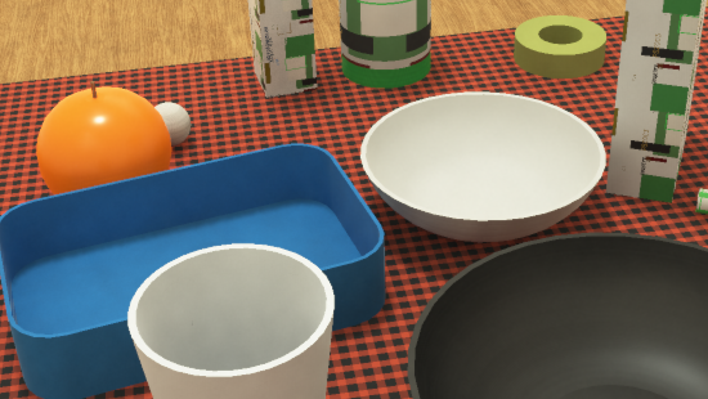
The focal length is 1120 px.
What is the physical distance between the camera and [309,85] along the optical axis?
2.631 ft

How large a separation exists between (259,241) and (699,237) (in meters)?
0.252

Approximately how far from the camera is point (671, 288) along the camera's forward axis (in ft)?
1.832

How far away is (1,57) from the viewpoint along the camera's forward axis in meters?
2.765

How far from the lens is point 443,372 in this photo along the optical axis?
1.697 ft

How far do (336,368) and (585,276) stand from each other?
13.3cm

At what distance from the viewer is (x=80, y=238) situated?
2.124 ft

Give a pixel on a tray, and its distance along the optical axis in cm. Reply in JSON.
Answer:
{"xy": [155, 224], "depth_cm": 66.0}

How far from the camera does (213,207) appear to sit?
669 millimetres

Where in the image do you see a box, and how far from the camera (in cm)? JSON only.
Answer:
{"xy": [662, 35], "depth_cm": 61.8}

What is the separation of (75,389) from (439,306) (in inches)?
7.18

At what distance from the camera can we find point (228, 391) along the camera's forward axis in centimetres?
41.7

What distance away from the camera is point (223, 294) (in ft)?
1.592

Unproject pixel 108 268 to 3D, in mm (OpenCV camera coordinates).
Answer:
(-139, 39, 634)

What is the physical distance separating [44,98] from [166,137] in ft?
0.601

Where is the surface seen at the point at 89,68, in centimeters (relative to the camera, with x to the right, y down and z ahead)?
(-63.9, -31.5, 269.6)
